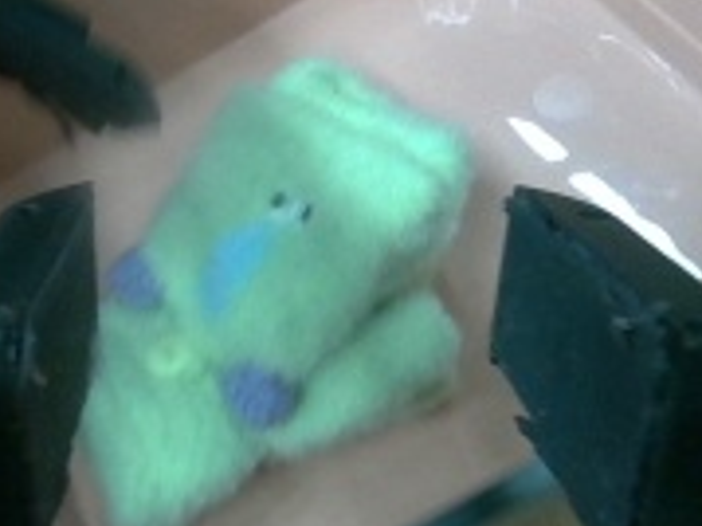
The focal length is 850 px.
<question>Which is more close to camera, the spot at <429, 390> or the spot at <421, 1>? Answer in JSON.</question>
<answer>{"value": "spot at <429, 390>"}</answer>
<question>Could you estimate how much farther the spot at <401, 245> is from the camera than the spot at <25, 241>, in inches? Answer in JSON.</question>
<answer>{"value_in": 3.9}</answer>
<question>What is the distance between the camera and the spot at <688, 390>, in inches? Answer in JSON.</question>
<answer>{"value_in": 3.0}</answer>
